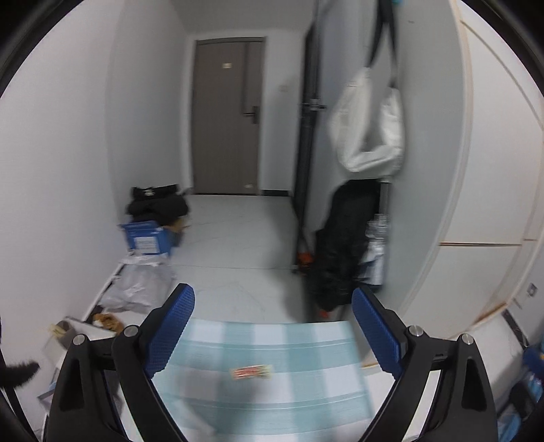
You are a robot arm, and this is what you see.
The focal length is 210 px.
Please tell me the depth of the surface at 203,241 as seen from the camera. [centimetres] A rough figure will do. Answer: 144 cm.
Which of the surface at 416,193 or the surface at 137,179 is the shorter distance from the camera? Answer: The surface at 416,193.
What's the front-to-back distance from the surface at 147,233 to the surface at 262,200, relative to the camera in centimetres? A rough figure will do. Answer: 100 cm.
